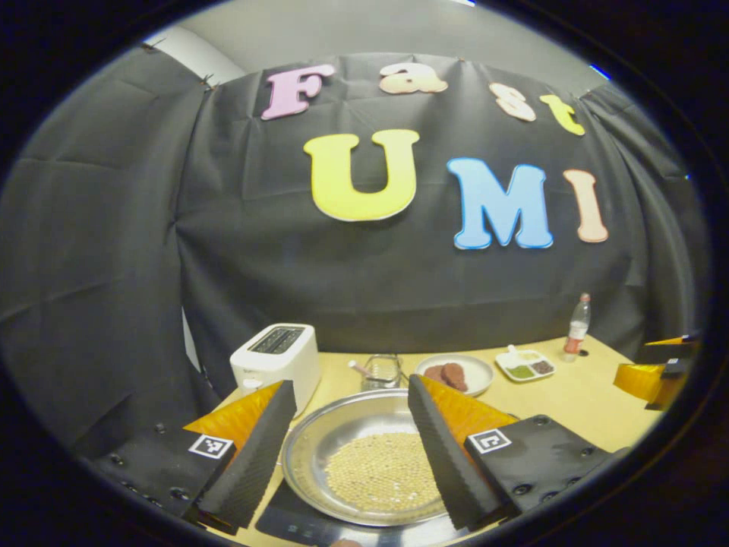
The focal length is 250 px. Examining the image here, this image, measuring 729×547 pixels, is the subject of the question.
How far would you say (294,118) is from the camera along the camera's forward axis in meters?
0.66

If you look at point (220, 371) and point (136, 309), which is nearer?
point (136, 309)

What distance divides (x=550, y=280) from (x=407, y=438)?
70.4 centimetres

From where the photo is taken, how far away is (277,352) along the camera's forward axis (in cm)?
43.5

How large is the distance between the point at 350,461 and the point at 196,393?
0.73m

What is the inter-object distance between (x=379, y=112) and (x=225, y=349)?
3.650 feet

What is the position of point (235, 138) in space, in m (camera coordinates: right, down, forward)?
(-0.461, -0.573, 0.670)

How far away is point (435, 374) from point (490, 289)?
33.0 centimetres

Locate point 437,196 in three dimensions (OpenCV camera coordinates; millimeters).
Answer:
(220, -257, 663)

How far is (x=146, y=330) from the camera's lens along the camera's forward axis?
506mm

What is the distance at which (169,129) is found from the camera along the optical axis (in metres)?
0.56

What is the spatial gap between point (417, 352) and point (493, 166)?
0.72 meters

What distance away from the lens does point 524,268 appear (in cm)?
65.6

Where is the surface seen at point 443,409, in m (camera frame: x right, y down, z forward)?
(0.041, 0.076, 0.099)

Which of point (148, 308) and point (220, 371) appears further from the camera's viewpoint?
point (220, 371)

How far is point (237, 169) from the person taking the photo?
67.8 centimetres

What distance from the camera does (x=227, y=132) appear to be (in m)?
0.67

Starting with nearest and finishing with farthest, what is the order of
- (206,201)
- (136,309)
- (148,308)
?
(136,309) → (148,308) → (206,201)

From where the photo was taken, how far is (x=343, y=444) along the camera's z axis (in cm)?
30.9

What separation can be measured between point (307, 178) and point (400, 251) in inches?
14.74

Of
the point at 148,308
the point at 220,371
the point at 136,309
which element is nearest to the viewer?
the point at 136,309

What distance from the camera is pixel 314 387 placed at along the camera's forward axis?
1.758ft

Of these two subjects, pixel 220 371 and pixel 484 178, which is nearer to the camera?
pixel 484 178
